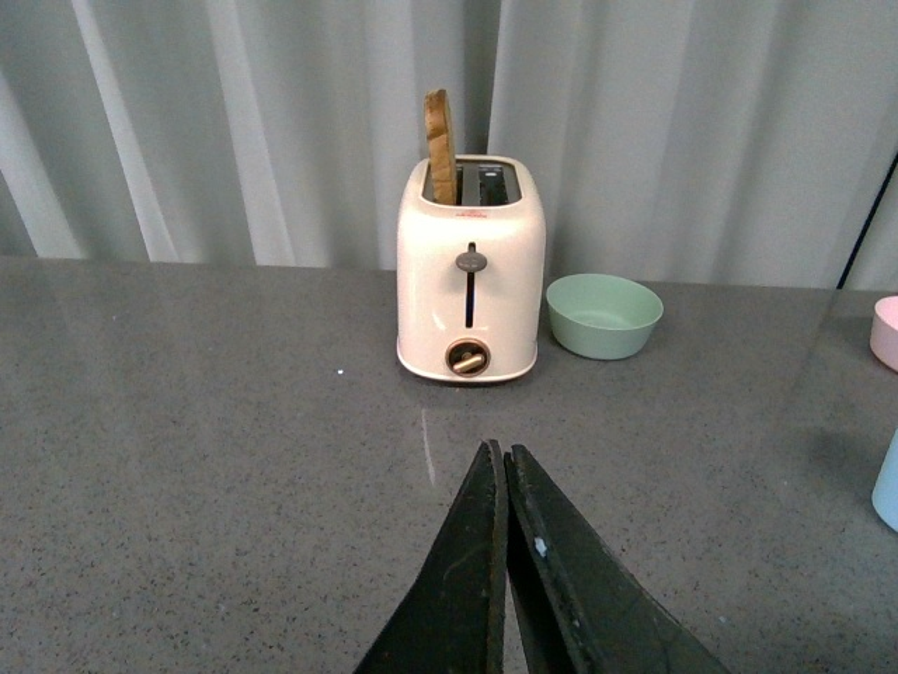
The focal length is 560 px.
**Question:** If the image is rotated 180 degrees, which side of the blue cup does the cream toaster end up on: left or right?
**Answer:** right

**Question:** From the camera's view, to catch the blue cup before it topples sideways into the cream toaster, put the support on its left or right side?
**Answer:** left

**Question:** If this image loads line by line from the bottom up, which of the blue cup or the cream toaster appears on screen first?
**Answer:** the blue cup

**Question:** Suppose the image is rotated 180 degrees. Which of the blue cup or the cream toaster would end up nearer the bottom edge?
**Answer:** the cream toaster

